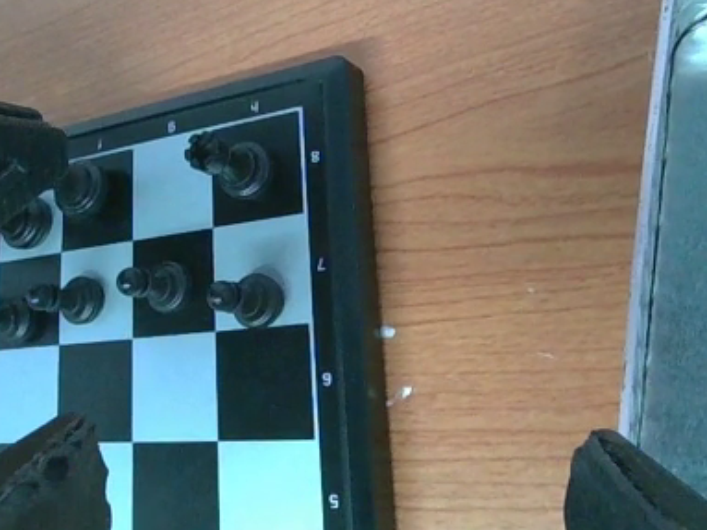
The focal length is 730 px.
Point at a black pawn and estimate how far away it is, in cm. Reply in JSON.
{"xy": [253, 301], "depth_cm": 20.4}
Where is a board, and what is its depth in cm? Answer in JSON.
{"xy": [246, 436], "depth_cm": 20.5}
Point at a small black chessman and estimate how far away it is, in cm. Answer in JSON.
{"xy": [242, 165], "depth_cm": 21.4}
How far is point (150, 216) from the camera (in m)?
0.234
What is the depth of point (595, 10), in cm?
19.9
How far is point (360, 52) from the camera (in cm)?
23.0
